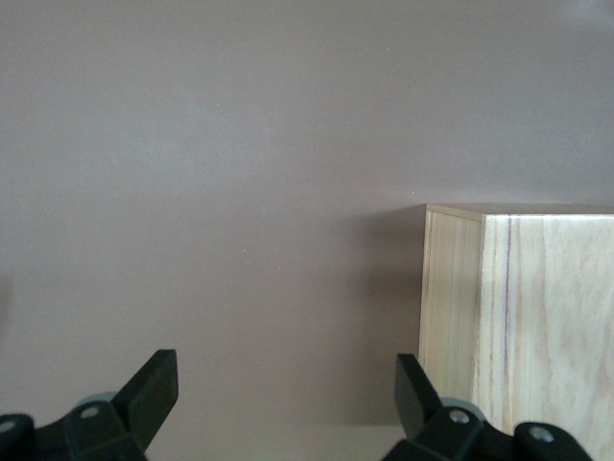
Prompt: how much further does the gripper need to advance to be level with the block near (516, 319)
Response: roughly 269 mm

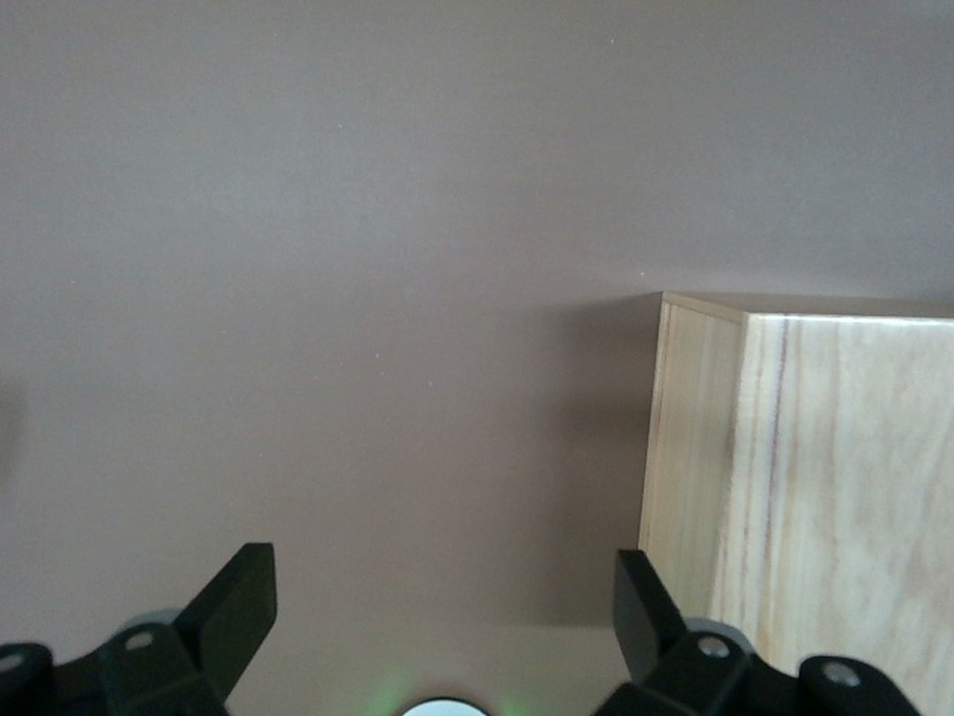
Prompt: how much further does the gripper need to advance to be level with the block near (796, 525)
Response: roughly 277 mm

